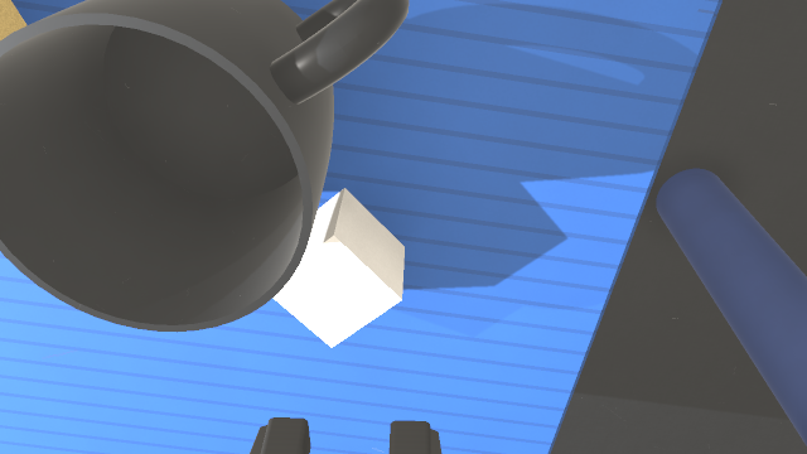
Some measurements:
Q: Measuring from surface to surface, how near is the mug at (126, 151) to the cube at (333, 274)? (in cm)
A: 1 centimeter
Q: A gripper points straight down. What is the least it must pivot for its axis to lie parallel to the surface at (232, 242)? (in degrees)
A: 3°
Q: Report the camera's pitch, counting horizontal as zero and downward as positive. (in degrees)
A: 59°
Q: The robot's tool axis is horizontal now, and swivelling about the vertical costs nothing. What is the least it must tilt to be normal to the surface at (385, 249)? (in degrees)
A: 0°
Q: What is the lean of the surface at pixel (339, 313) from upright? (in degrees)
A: 90°
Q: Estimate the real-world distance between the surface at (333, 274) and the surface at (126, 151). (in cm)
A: 7 centimeters
